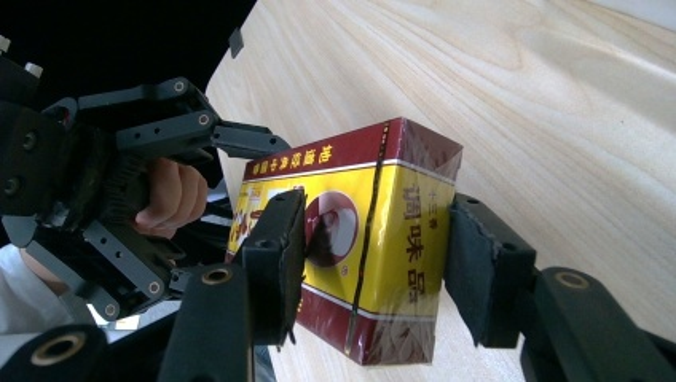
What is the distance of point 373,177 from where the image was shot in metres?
0.081

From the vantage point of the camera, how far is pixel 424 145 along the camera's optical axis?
81 millimetres

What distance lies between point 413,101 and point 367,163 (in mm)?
142

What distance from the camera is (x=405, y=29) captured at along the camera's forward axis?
23.1 cm

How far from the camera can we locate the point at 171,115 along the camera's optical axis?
0.178 metres

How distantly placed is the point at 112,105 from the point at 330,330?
16.0 centimetres

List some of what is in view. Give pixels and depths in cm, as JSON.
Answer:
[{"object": "box", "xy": [375, 247], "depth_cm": 7.5}]

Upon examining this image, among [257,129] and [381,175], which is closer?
[381,175]

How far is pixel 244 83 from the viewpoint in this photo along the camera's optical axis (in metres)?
0.389

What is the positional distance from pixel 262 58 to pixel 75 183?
10.16 inches

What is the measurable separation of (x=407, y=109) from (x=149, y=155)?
5.77 inches

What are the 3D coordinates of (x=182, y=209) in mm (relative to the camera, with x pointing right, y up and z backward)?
(-100, -12, -223)

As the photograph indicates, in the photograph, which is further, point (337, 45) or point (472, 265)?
point (337, 45)

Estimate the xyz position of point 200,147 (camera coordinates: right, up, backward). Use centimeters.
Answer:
(-6.7, 2.1, -16.9)

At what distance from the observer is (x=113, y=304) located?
0.152 metres

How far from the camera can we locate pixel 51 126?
15.5 centimetres

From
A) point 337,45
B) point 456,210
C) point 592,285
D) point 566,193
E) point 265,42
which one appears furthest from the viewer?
point 265,42

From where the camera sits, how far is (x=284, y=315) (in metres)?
0.071
